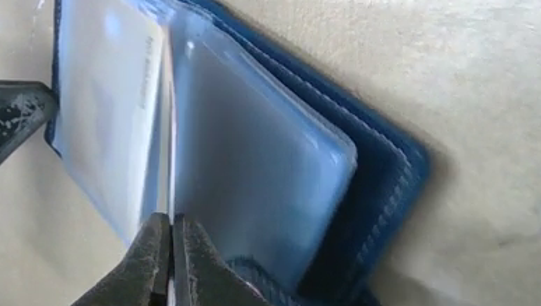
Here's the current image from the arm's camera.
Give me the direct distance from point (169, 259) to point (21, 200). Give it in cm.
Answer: about 22.9 cm
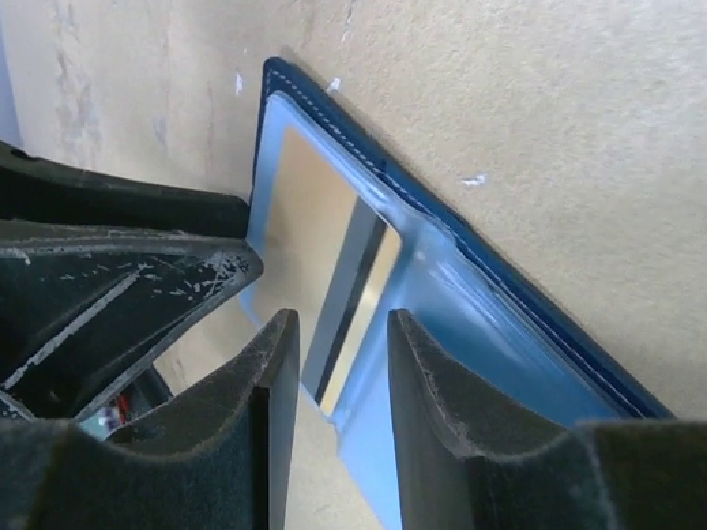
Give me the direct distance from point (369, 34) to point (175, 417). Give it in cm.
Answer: about 10.9 cm
